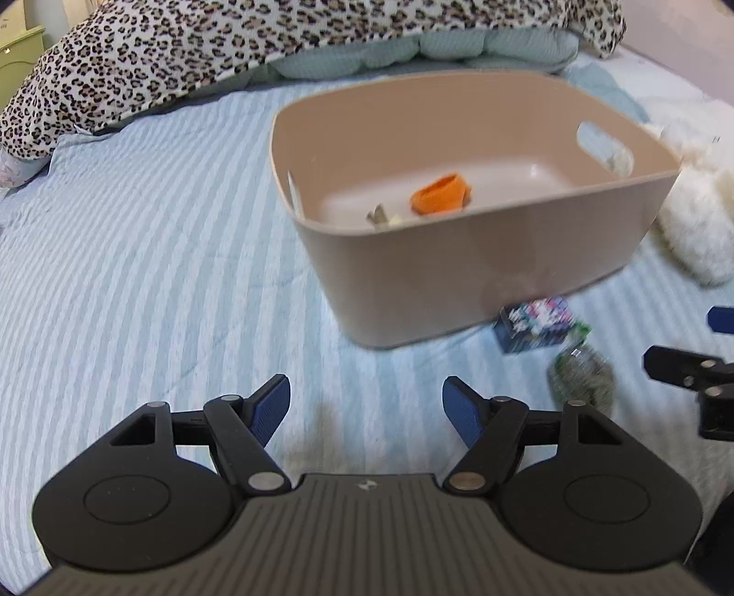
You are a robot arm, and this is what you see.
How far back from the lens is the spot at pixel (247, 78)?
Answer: ~0.543 m
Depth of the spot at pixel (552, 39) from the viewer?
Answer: ~0.490 m
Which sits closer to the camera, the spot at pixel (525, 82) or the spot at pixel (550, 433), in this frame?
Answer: The spot at pixel (550, 433)
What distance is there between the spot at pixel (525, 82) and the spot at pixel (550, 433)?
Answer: ~0.347 m
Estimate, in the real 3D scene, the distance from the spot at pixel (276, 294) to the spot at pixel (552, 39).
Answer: ~0.757 m
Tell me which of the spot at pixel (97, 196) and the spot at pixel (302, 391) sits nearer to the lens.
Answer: The spot at pixel (302, 391)
